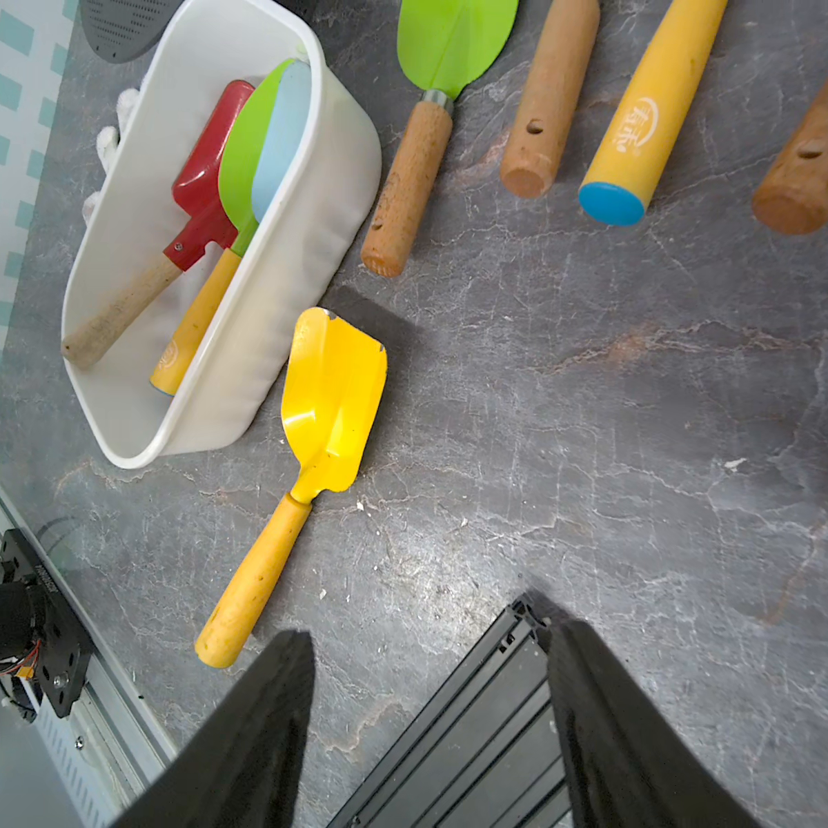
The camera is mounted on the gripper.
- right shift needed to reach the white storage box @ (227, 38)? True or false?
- False.
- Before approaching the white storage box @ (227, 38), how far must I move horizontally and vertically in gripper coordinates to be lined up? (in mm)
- 125 mm to the left, 145 mm up.
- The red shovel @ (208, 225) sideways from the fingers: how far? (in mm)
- 158 mm to the left.
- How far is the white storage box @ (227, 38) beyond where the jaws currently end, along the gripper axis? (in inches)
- 10.9 in.
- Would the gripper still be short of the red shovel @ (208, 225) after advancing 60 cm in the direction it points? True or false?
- False.
